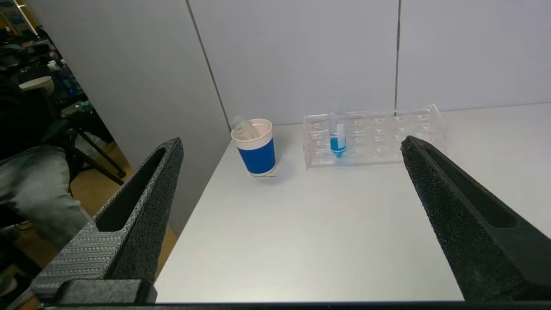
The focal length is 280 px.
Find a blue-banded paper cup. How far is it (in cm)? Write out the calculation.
Location: (255, 149)
Opposite edges: (241, 155), (272, 140)
Size in pixels = √((272 − 241)² + (155 − 140)²) = 34 px
Real size ≈ 6.7 cm
Distance from the camera = focal length × real size ÷ size in pixels = 280 × 6.7 ÷ 34 = 55.2 cm
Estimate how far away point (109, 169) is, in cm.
237.4
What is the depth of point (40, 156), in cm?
126.0
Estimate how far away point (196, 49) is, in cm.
64.8
